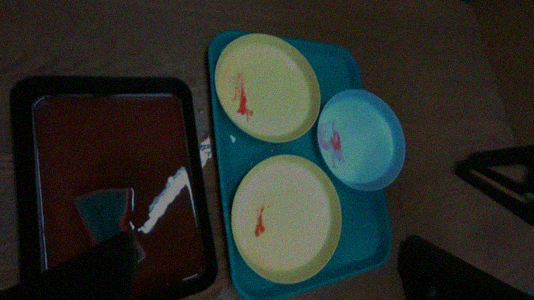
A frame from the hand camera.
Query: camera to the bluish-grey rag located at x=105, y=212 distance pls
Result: About 29.6cm.
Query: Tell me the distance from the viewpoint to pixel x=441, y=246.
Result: About 55.2cm.
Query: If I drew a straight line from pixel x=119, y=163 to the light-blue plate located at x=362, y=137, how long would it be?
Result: About 40.6cm.
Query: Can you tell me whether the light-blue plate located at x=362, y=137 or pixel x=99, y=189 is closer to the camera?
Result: Pixel x=99, y=189.
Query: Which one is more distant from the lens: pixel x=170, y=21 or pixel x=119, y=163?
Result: Pixel x=170, y=21.
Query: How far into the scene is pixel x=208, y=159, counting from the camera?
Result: About 38.8cm.
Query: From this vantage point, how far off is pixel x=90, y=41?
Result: About 35.9cm.
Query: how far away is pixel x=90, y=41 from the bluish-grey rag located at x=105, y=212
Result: About 23.1cm.
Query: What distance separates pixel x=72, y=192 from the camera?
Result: About 31.2cm.
